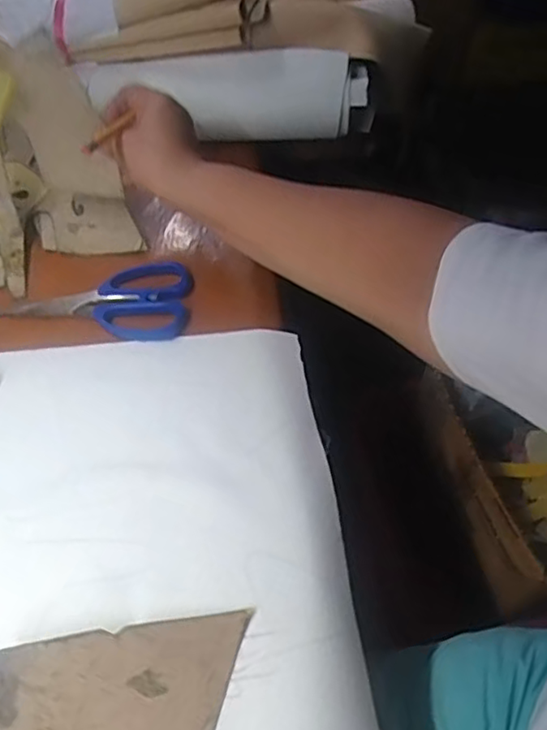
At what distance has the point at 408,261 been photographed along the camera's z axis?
0.38m

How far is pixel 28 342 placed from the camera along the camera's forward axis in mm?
506

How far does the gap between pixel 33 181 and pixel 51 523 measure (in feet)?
1.08

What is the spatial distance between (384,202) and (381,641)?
1.838ft

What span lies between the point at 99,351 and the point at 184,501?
0.15 meters

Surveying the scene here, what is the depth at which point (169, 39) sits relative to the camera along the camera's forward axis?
1.957ft

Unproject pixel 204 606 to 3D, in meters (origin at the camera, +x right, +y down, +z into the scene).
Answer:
(-0.043, 0.150, 0.375)

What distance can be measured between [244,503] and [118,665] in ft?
0.41

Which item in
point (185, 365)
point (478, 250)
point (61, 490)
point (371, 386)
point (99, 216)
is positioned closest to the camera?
point (478, 250)

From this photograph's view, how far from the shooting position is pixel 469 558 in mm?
737

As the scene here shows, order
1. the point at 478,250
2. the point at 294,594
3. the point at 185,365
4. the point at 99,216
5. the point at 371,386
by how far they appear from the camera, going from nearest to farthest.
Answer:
1. the point at 478,250
2. the point at 294,594
3. the point at 185,365
4. the point at 99,216
5. the point at 371,386

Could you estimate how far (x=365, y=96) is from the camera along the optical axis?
0.57 m

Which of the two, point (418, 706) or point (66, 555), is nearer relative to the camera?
point (66, 555)

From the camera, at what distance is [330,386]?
781 mm

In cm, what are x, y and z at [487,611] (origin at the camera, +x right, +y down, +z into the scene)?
(25.8, 29.6, 72.7)

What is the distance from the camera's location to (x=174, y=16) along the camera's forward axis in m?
0.58

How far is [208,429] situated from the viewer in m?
0.45

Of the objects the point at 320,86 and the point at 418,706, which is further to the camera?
the point at 320,86

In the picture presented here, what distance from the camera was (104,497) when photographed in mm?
423

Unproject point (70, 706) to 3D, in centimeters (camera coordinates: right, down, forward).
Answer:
(-11.0, 18.4, 32.5)

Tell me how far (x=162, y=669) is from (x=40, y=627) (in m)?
0.08

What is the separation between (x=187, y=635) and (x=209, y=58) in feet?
1.69

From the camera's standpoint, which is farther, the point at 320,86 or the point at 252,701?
the point at 320,86
